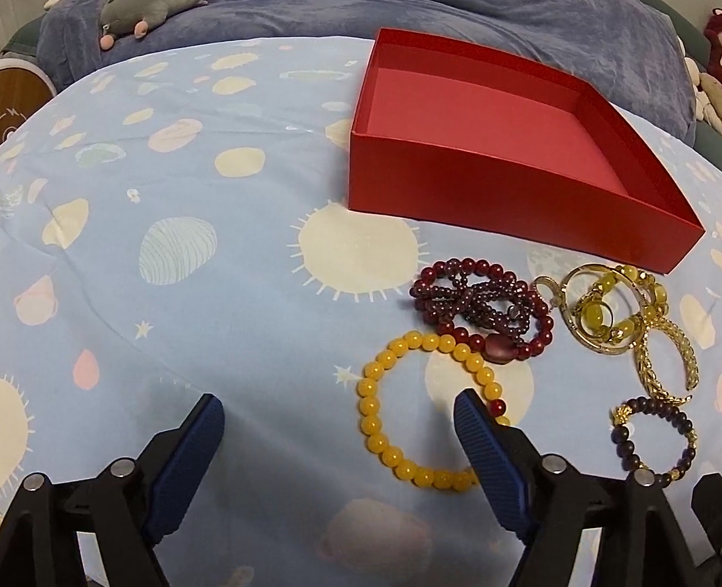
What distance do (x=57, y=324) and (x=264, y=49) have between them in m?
0.41

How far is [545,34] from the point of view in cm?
80.8

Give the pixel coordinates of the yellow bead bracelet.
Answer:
(376, 442)

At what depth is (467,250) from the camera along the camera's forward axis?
17.7 centimetres

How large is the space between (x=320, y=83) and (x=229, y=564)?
0.36 metres

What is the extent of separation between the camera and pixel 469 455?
101mm

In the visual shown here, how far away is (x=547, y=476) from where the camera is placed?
0.07 meters

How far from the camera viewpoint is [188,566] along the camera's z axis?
3.33 inches

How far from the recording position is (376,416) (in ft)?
0.41

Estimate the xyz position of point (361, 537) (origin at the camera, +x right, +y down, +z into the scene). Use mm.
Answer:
(2, 84, 100)

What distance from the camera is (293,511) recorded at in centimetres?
10.3

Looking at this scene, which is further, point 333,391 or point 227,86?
point 227,86

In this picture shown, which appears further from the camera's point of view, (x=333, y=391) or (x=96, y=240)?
(x=96, y=240)

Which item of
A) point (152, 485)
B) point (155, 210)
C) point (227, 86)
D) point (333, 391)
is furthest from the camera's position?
point (227, 86)

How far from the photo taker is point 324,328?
146 millimetres

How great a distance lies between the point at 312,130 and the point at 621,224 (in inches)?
8.54

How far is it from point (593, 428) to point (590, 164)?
238 millimetres

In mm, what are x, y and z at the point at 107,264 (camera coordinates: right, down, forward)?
(-139, -17, 155)
